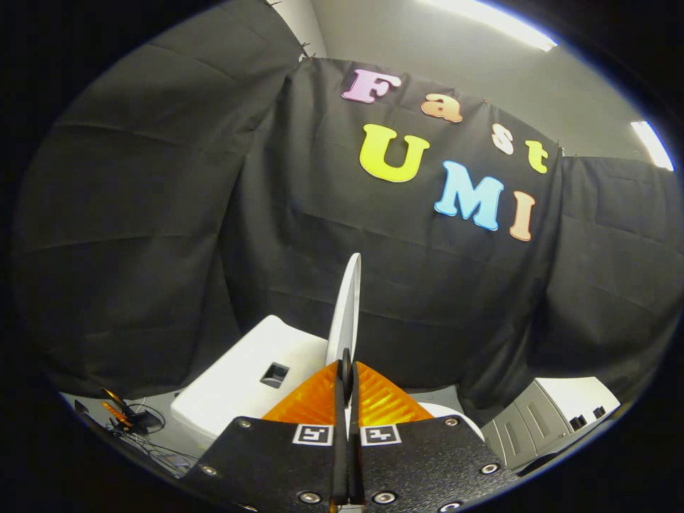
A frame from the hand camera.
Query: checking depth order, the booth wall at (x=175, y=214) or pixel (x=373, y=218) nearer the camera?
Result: booth wall at (x=175, y=214)
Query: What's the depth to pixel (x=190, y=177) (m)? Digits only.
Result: 0.679
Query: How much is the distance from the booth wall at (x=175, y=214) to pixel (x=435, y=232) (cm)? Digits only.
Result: 108.3
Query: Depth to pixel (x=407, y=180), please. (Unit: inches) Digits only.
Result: 39.9
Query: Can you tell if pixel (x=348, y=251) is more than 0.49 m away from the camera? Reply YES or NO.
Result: YES
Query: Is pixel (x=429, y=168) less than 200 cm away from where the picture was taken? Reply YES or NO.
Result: YES
